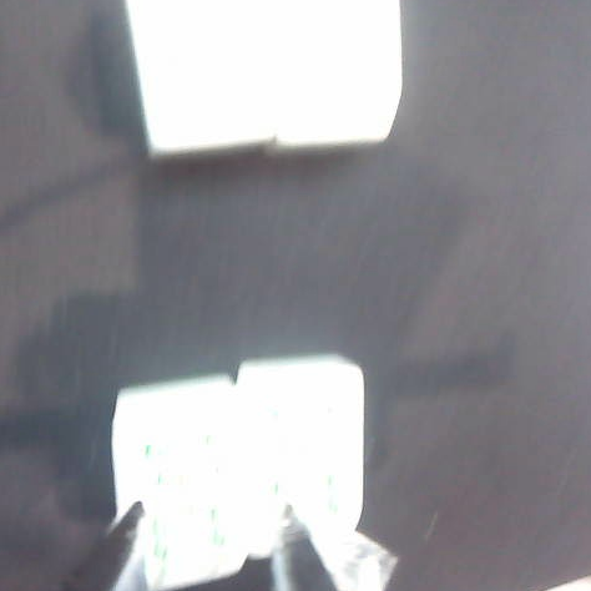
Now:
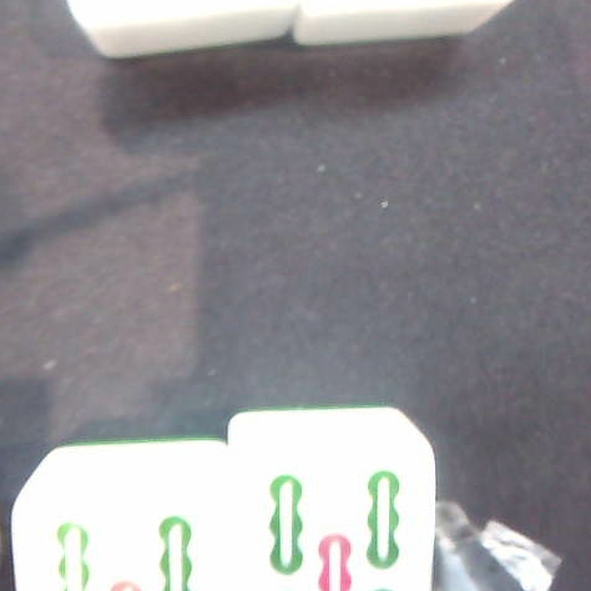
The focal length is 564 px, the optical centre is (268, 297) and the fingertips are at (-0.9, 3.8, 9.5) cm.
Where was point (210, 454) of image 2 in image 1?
[227, 393]
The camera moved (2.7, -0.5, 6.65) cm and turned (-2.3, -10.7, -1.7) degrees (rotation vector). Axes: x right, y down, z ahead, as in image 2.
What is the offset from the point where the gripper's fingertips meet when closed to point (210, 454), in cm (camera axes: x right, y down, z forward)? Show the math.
Match in image 1: (227, 393)
Lens distortion: small
Corrected for the turn = (227, 393) rotated by (2.3, 10.7, 1.7) degrees = (330, 370)
Shift in x = 330 - 210 = 120 px
Pixels from centre = 330 - 268 = 62 px
Depth = (focal length * move right - pixels from centre * move ahead) / shift = (564 * 2.7 - 62 * 6.65) / 120 = (1522.8 - 412.3) / 120 = 1110.5 / 120 = 9.3 cm
Right of the camera = (x - centre x) * depth / focal length = (210 - 268) * 9.3 / 564 = -1.0 cm
Down from the camera = (y - centre y) * depth / focal length = (454 - 297) * 9.3 / 564 = 2.6 cm
From the fingertips = (right, down, depth) - fingertips = (-1.0, 2.6, 9.3) - (-0.9, 3.8, 9.5) = (-0.1, -1.2, -0.2) cm
If I closed now, would that point be between the fingertips? maybe
